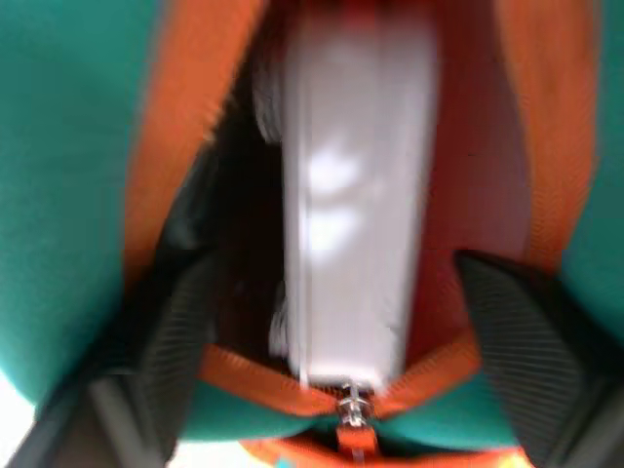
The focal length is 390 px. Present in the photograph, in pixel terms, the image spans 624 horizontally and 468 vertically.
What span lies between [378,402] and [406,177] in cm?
6.8

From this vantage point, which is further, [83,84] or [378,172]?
[378,172]

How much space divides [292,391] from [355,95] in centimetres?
8.1

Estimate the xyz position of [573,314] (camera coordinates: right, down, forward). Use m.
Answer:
(0.047, 0.014, 0.069)

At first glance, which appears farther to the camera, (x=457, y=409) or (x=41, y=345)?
(x=457, y=409)

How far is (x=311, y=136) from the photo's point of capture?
0.261ft

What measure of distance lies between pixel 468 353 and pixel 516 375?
0.03 metres

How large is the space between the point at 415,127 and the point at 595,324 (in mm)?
49

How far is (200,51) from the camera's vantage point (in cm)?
6.0

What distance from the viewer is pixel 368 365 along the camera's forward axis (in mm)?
106

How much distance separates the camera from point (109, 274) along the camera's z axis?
67mm

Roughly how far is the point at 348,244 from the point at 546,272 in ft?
0.14

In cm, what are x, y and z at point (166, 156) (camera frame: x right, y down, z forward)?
(-2.5, -1.4, 6.6)

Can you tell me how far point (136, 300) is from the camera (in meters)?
0.07

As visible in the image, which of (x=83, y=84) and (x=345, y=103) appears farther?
(x=345, y=103)

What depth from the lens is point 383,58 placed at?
75 millimetres

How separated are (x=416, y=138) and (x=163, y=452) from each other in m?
0.08

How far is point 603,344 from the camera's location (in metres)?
0.06

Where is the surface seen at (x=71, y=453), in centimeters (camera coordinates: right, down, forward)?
(-3.4, 3.1, 5.3)

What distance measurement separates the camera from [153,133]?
63 mm

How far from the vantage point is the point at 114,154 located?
62mm
